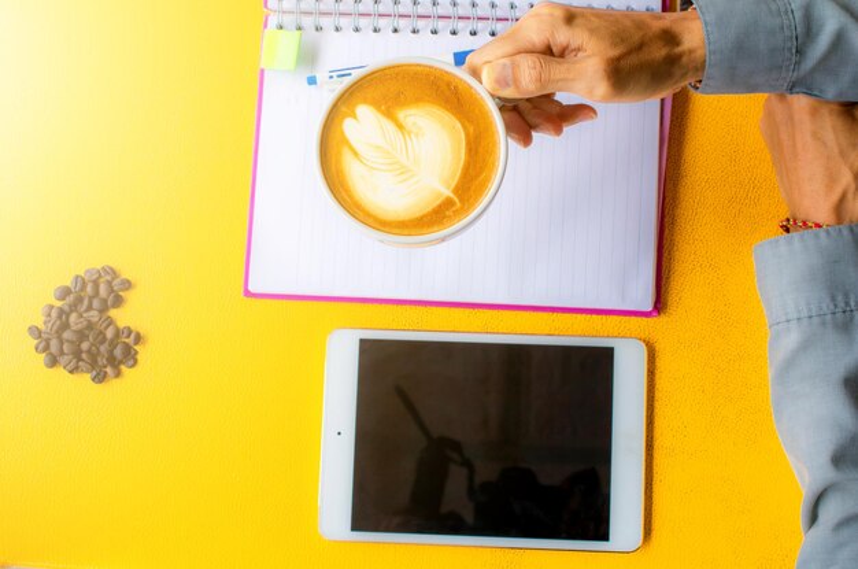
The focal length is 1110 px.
Q1. If you measured from the camera, would the coffee cup @ [411, 151] or the pile of coffee beans be closer?
A1. The coffee cup.

Q2. If you measured from the camera, would the white tablet or the white ceramic coffee cup @ [485, 198] be closer?
A2. The white ceramic coffee cup.

Q3. Say the depth of the spot at [302, 214]. Report lengths in centimeters. Roughly is fine.
A3. 69 centimeters.

Q4. What's the z-distance of the white and blue pen @ [350, 71] from the camera? Report lengths in centimeters. Roughly is fine.
A4. 68 centimeters.

Q5. Depth to the spot at [202, 199], please. Report lengths in centimeters. Roughly is fine.
A5. 71 centimeters.

Q6. I want to know how far the spot at [85, 47] is from the camera. Report lengths in centimeters. Roughly is fine.
A6. 71 centimeters.

Q7. What depth does the camera see the spot at [675, 435] at? Report lengths in centimeters. Roughly is fine.
A7. 70 centimeters.

